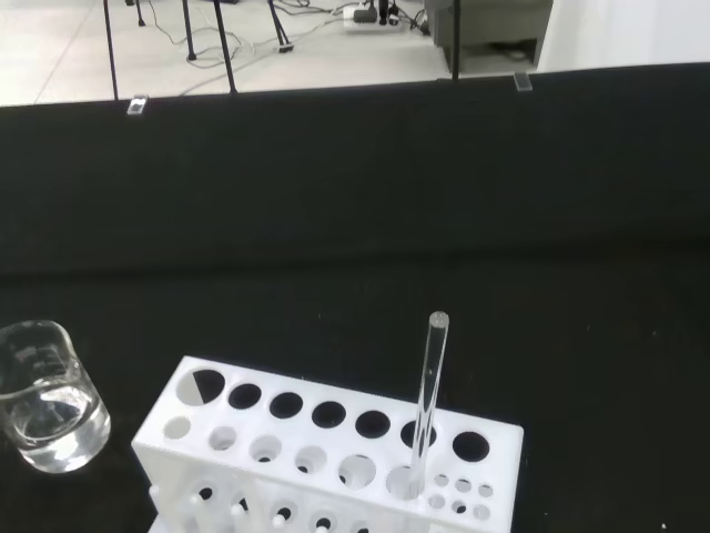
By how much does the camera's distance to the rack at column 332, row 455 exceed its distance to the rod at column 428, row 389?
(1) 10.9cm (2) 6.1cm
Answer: 1
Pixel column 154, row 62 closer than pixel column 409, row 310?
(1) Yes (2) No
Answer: 2
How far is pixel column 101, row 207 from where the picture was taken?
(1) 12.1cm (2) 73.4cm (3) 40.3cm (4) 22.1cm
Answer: 2
